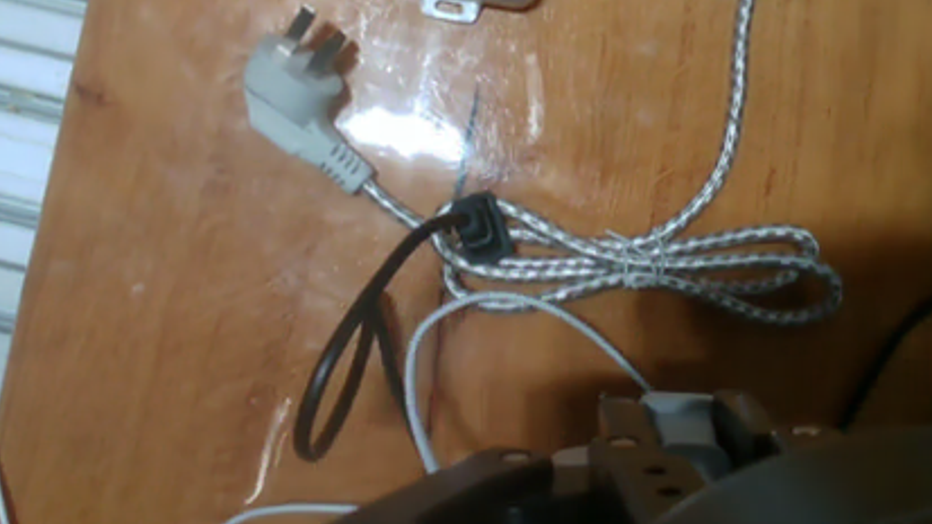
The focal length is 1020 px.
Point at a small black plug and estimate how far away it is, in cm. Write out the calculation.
Position in the image: (484, 236)
Opposite edges: (470, 195), (493, 263)
Size in the image = sqrt((493 - 470)^2 + (263 - 195)^2) = 72 px
Real size: about 2.9 cm
Distance from the camera = focal length * real size / size in the image = 1020 * 2.9 / 72 = 41.1 cm
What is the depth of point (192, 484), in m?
0.426
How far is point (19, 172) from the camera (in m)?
0.428
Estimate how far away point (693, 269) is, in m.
0.413
